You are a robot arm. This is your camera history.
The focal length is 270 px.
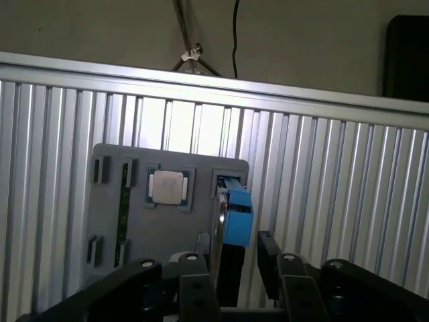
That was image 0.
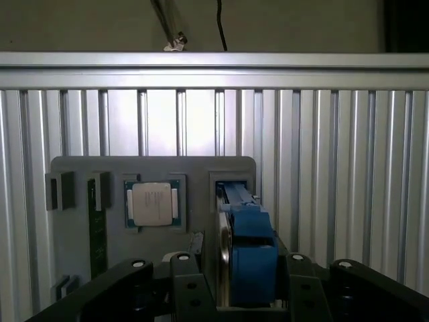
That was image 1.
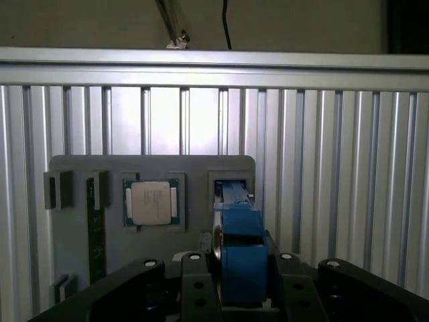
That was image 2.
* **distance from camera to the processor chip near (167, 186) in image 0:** 33.8 cm.
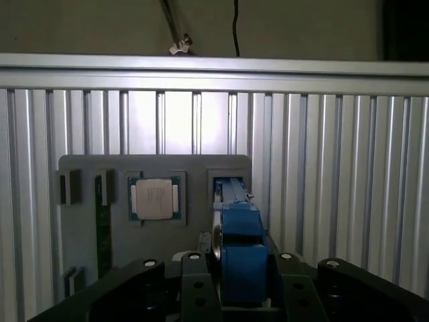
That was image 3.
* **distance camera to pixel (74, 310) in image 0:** 8.0 cm.
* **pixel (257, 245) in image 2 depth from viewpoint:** 12.2 cm.
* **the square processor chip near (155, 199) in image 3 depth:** 27.4 cm.
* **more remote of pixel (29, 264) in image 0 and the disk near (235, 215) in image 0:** Pixel (29, 264) in image 0.
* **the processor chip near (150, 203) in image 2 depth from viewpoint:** 25.2 cm.
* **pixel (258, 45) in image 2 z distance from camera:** 104.2 cm.
